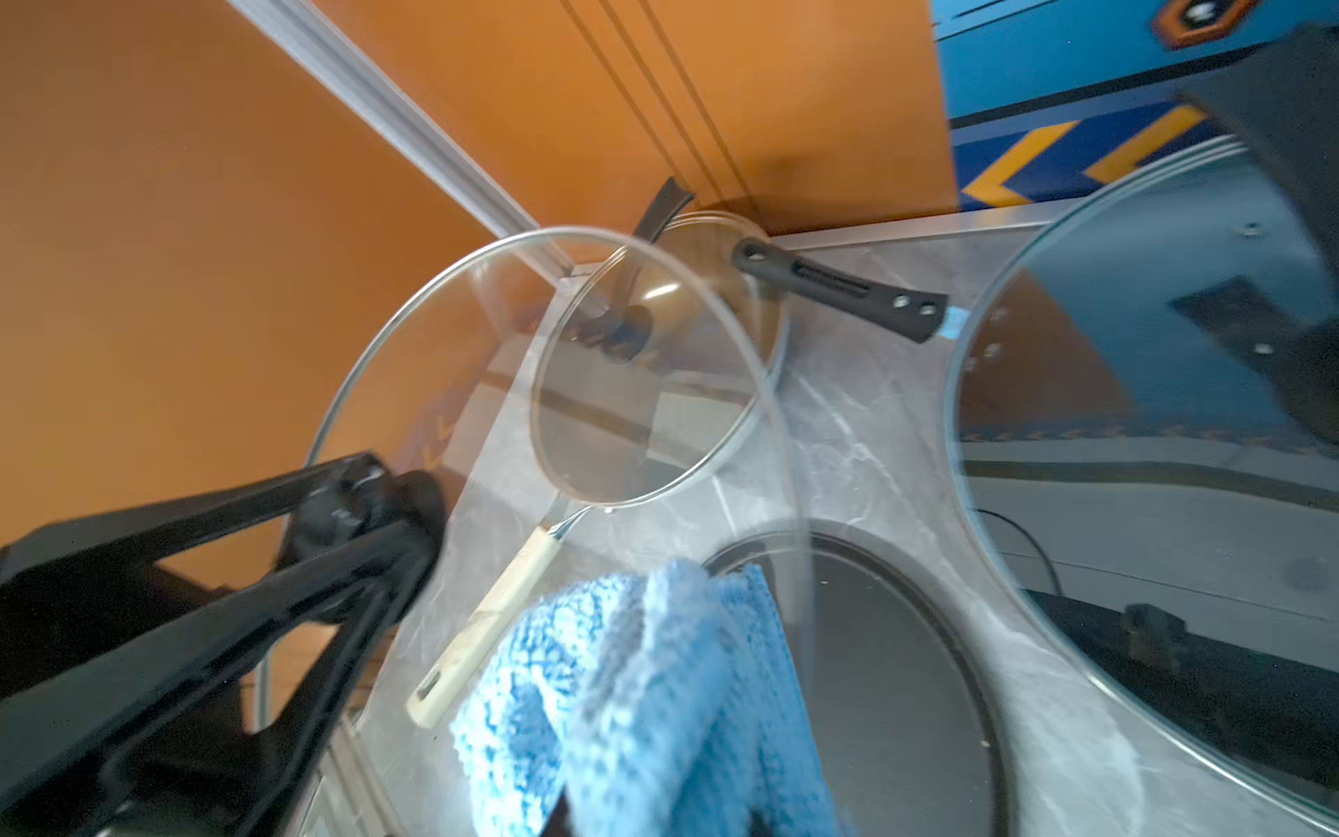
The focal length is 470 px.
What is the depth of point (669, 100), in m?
0.470
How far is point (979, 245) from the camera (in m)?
0.412
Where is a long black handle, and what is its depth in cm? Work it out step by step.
Pixel: (909, 312)
Edge pixels: (731, 259), (941, 322)
Size in pixels = √((941 - 731)² + (322 - 259)²) = 219 px
Real size ≈ 16.3 cm
Distance = focal length · real size / size in pixels = 470 · 16.3 / 219 = 35.0 cm
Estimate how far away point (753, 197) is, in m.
0.541
